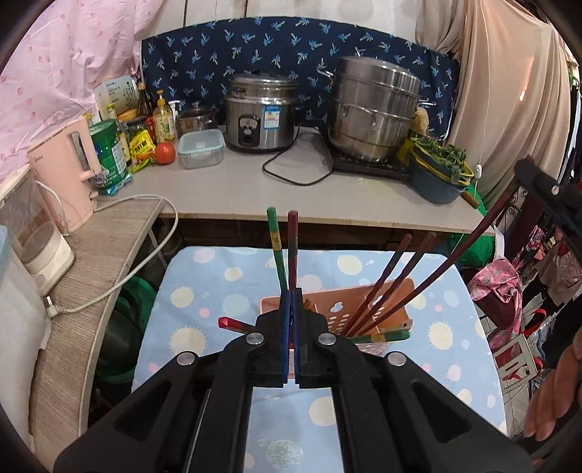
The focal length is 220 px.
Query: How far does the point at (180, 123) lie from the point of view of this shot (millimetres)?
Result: 725 millimetres
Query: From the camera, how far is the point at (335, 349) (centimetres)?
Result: 7.0 centimetres
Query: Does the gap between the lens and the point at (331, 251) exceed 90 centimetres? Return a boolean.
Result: false
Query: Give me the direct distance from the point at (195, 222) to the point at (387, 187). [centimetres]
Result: 58.8 centimetres
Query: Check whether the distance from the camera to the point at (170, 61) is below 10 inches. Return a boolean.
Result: false
